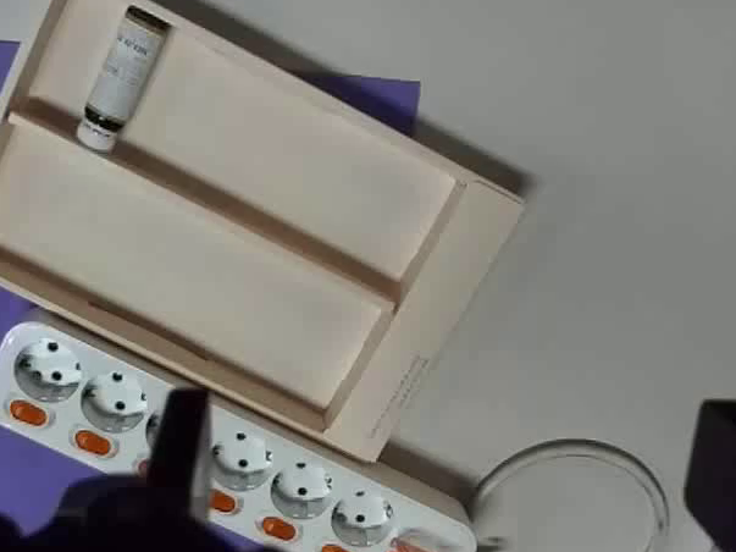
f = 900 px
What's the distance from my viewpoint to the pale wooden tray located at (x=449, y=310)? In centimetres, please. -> 53.5
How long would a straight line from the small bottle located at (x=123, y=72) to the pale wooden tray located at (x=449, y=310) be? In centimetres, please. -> 22.9
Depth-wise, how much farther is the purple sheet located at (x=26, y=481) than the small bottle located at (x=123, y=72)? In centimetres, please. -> 8.4
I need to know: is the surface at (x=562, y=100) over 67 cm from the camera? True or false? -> false
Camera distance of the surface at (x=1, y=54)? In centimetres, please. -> 49.1
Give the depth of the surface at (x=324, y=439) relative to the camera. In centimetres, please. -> 54.2
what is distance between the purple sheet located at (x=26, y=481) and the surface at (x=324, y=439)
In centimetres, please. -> 20.0
